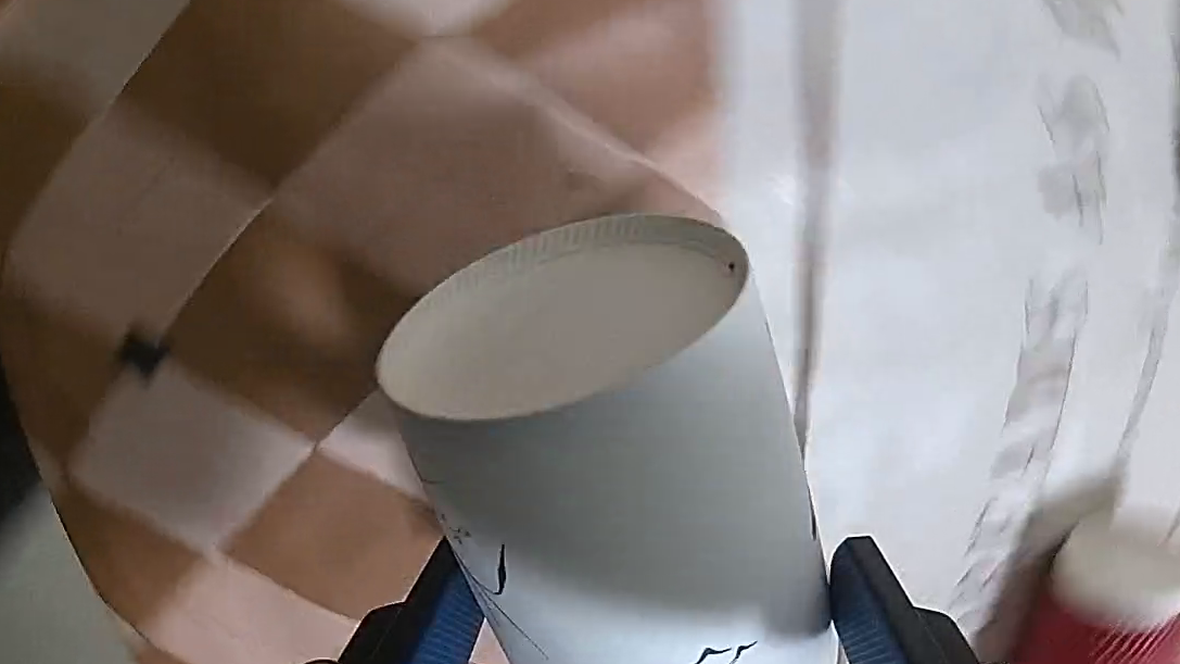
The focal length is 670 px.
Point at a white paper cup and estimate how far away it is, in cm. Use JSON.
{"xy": [586, 393], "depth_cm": 7.2}
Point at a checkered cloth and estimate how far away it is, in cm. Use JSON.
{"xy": [273, 60], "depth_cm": 10.4}
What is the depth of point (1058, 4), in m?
0.133
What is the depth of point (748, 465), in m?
0.084
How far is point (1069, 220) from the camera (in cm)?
15.9
